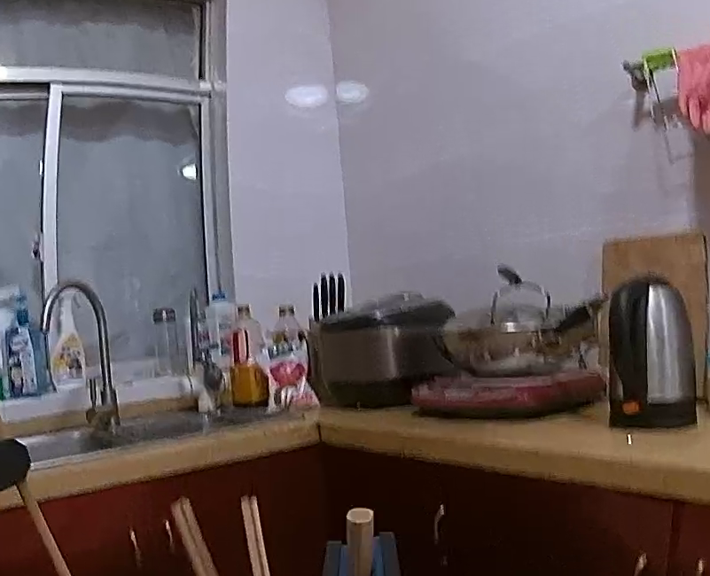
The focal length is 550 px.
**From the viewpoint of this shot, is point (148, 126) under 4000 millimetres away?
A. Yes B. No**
A.

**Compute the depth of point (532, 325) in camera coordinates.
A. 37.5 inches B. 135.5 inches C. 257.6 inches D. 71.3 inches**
A.

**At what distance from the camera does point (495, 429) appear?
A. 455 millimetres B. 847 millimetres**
B.

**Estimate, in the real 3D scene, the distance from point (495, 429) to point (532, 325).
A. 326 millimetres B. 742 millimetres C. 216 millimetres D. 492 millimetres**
C.

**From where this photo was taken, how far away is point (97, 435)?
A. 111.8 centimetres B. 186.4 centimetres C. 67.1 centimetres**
A.

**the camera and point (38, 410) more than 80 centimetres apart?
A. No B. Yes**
B.

